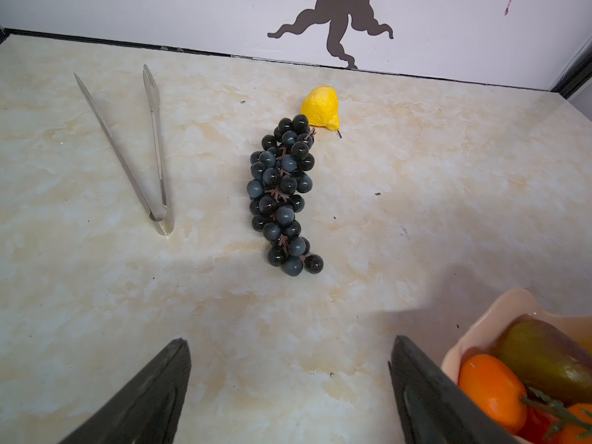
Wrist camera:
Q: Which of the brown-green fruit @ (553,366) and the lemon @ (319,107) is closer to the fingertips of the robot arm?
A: The brown-green fruit
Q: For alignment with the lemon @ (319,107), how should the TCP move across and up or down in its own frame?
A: Right 4.7 cm, up 5.4 cm
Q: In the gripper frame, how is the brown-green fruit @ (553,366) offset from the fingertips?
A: Right 17.9 cm, down 7.4 cm, forward 4.1 cm
